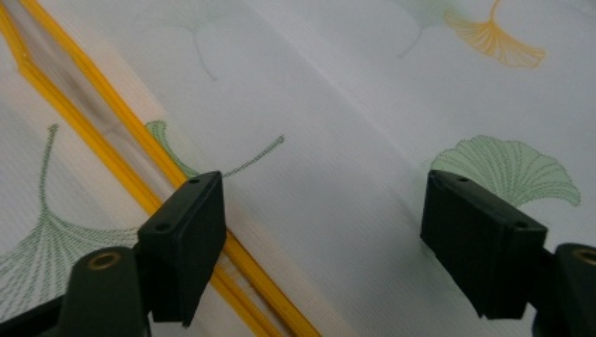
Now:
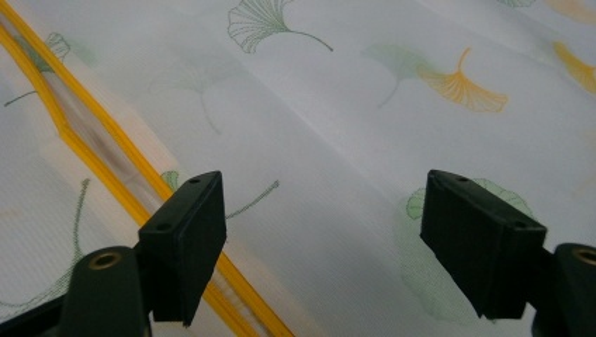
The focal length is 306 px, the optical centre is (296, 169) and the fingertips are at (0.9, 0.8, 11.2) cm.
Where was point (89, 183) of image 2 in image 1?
[58, 129]
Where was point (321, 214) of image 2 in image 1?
[331, 174]
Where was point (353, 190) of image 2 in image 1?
[369, 148]
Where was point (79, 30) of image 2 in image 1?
out of view
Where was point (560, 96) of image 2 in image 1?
out of view
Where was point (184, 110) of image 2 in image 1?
[174, 51]
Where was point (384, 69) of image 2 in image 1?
[406, 14]
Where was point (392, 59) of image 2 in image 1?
[416, 4]
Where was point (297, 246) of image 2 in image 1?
[303, 210]
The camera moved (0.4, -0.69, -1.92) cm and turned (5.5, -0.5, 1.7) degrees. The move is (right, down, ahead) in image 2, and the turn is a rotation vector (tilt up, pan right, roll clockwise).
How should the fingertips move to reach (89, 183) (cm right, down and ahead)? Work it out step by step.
Match in image 1: (58, 129)
Lens distortion: small
Corrected for the turn = (58, 129) rotated by (-5.5, 0.5, -1.7) degrees = (63, 166)
Parallax in x = 63 − 89 = -26 px
Pixels from centre = 63 − 296 = -233 px
Depth = (focal length × move right − pixels from centre × move ahead) ÷ parallax = (306 × 0.4 − (-233) × (-1.92)) ÷ (-26) = (122.4 − 447.36) ÷ (-26) = -324.96 ÷ (-26) = 12.5 cm
Right of the camera = (x − centre x) × depth ÷ focal length = (89 − 296) × 12.5 ÷ 306 = -8.5 cm
Down from the camera = (y − centre y) × depth ÷ focal length = (183 − 169) × 12.5 ÷ 306 = 0.6 cm
Offset = (right, down, depth) − fingertips = (-8.5, 0.6, 12.5) − (0.9, 0.8, 11.2) = (-9.4, -0.2, 1.3) cm
Between the fingers? no
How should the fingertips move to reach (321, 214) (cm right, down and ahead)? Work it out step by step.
Match in image 1: (331, 174)
Lens distortion: small
Corrected for the turn = (331, 174) rotated by (-5.5, 0.5, -1.7) degrees = (335, 202)
Parallax in x = 335 − 321 = 14 px
Pixels from centre = 335 − 296 = 39 px
Depth = (focal length × move right − pixels from centre × move ahead) ÷ parallax = (306 × 0.4 − 39 × (-1.92)) ÷ 14 = (122.4 − (-74.88)) ÷ 14 = 197.28 ÷ 14 = 14.1 cm
Right of the camera = (x − centre x) × depth ÷ focal length = (321 − 296) × 14.1 ÷ 306 = 1.2 cm
Down from the camera = (y − centre y) × depth ÷ focal length = (214 − 169) × 14.1 ÷ 306 = 2.1 cm
Offset = (right, down, depth) − fingertips = (1.2, 2.1, 14.1) − (0.9, 0.8, 11.2) = (0.3, 1.3, 2.9) cm
Between the fingers? no
